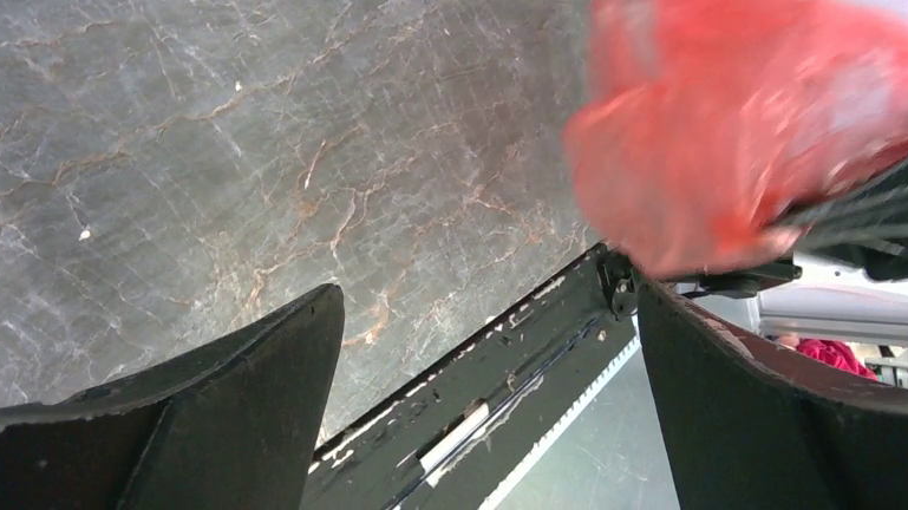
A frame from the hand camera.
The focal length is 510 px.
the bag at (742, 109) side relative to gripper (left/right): right
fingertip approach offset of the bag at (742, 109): 9.7 centimeters
